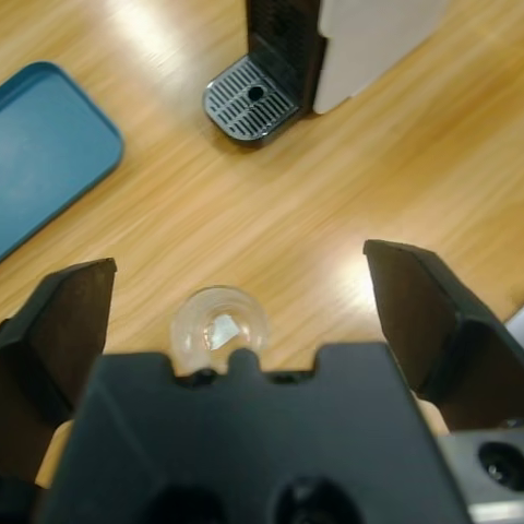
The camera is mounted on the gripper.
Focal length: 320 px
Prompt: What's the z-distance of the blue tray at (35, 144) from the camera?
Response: The camera is 36.5 centimeters from the blue tray at (35, 144).

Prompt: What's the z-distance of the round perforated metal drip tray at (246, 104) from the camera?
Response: The camera is 33.4 centimeters from the round perforated metal drip tray at (246, 104).

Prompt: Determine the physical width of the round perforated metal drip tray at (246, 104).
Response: My estimate is 8.4 centimeters.

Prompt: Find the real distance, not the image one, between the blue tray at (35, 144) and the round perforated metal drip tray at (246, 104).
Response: It's about 24.1 centimeters.

